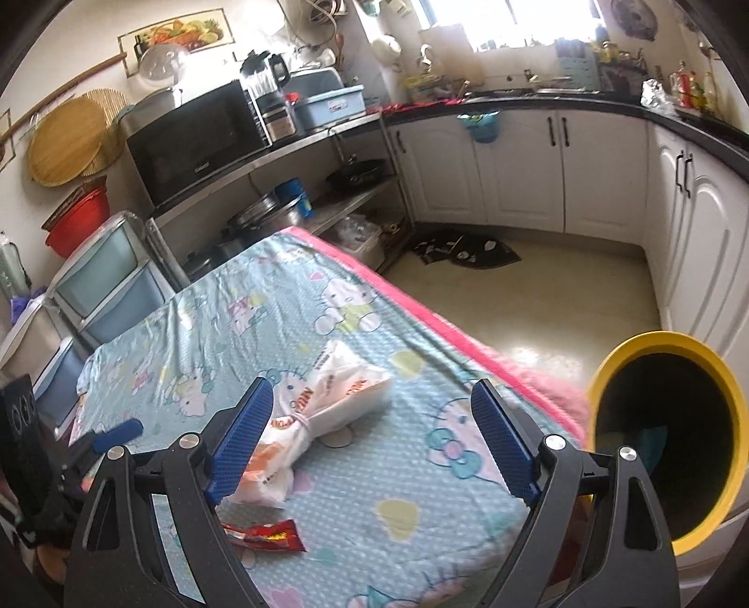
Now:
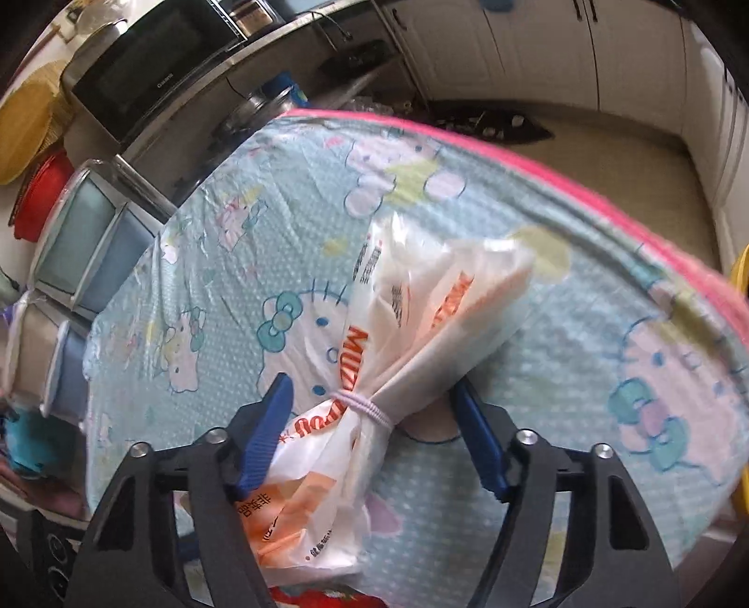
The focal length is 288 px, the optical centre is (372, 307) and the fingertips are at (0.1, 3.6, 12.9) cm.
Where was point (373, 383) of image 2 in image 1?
[311, 413]
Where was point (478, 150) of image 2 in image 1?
[395, 301]
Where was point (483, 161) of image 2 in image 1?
[395, 309]
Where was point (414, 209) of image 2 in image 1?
[350, 335]
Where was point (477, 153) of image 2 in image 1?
[394, 303]
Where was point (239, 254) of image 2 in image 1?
[245, 340]
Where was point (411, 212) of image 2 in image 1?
[348, 336]
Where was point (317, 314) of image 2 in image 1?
[288, 383]
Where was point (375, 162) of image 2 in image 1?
[337, 300]
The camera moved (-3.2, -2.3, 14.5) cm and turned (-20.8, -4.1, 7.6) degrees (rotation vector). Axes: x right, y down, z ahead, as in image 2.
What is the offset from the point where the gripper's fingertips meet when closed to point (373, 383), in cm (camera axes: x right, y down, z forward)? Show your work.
Same point in image 1: (311, 413)
Lens distortion: too large to triangulate
Depth ≈ 9.7 cm
Right of the camera = (x - centre x) · depth / focal length = (373 - 372) · 9.7 / 288 = 0.0 cm
Down from the camera = (y - centre y) · depth / focal length = (383 - 307) · 9.7 / 288 = 2.6 cm
From the fingertips = (right, down, depth) - fingertips = (0.0, 2.6, 9.7) - (0.1, 3.6, 12.9) = (-0.1, -1.0, -3.2) cm
Would the fingertips close on that exact spot? maybe
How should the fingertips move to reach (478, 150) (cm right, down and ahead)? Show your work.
Same point in image 1: (395, 301)
Lens distortion: too large to triangulate
Depth ≈ 17.5 cm
Right of the camera ≈ 7.7 cm
Down from the camera ≈ -11.3 cm
From the fingertips = (right, down, depth) - fingertips = (7.7, -11.3, 17.5) - (0.1, 3.6, 12.9) = (7.6, -14.9, 4.6) cm
Would the fingertips close on that exact spot? no
